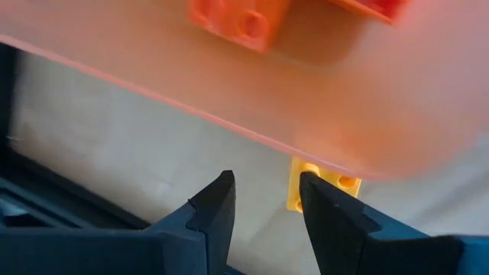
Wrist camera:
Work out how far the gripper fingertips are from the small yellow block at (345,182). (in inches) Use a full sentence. The Euclidean distance from the gripper fingertips to the small yellow block at (345,182) is 1.8 inches.
